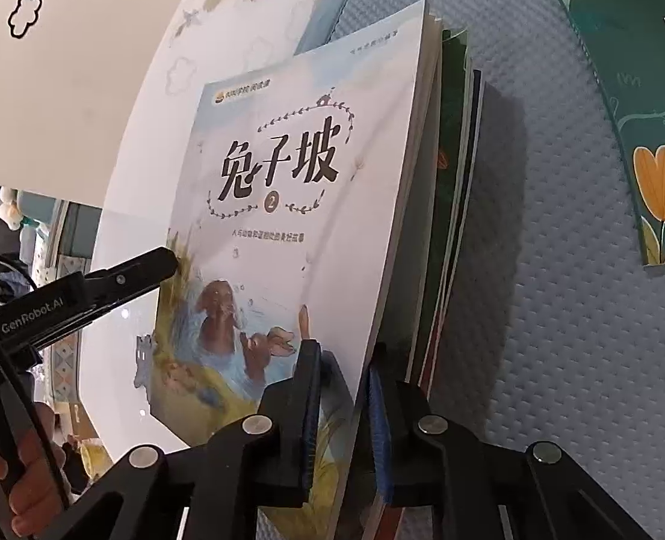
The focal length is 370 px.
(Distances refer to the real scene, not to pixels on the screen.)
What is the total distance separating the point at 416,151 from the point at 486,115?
0.222 ft

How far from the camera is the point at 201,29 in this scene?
1.296 ft

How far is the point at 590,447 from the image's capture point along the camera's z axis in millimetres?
107

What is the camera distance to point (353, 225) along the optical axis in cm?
11.9

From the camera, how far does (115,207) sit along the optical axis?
467 millimetres

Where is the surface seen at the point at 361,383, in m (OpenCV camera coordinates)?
(0.009, 0.034, 0.107)

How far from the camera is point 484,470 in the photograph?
6.1cm

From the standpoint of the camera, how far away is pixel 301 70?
0.504ft

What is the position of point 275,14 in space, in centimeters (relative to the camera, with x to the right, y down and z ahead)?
(-5.4, -24.0, 28.7)

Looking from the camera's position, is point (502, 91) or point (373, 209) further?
point (502, 91)

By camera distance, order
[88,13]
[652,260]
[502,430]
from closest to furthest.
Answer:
1. [652,260]
2. [502,430]
3. [88,13]

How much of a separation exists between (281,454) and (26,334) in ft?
0.399

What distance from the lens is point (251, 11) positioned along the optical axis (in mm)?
319

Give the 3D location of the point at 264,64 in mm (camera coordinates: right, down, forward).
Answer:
(-59, -175, 279)

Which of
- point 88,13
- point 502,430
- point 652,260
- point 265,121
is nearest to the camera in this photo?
point 652,260

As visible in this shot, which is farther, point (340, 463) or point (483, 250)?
point (483, 250)

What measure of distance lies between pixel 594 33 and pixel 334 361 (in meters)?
0.178

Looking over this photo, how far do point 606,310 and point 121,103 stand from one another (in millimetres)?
1472

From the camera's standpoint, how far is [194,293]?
0.185m

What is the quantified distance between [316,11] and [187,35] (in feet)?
0.957

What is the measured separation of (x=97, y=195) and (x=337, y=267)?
1.405 meters

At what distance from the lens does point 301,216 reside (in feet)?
0.450

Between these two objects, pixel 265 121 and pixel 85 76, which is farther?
pixel 85 76
